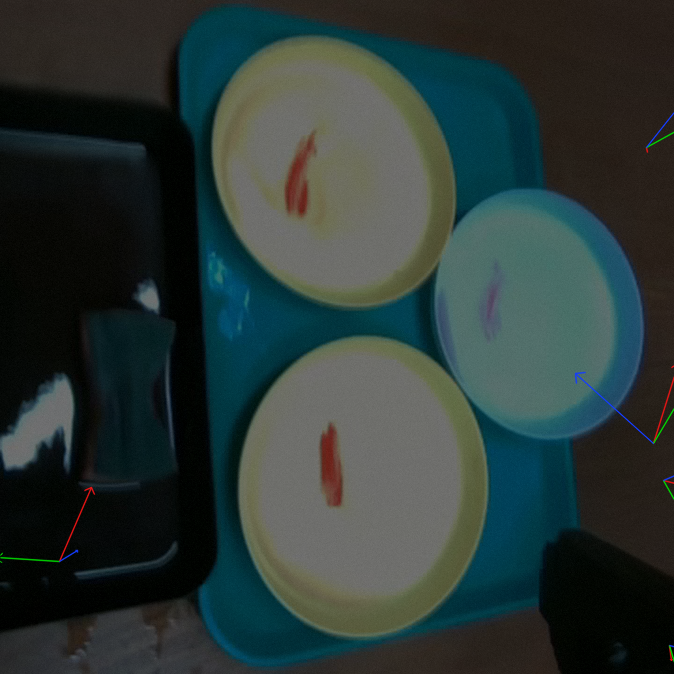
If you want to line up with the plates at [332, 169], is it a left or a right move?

Looks like right.

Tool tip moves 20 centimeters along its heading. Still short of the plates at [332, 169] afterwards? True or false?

true

